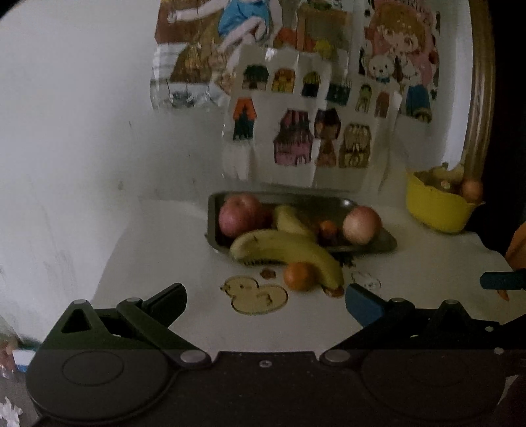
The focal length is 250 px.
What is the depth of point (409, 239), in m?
0.422
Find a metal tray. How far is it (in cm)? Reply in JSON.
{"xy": [320, 208], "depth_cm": 50.1}
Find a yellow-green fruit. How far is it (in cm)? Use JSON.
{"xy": [256, 246], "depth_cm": 29.1}
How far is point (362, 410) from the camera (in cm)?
3.8
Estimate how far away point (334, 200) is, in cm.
52.3
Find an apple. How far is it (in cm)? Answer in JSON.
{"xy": [242, 214], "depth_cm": 33.6}
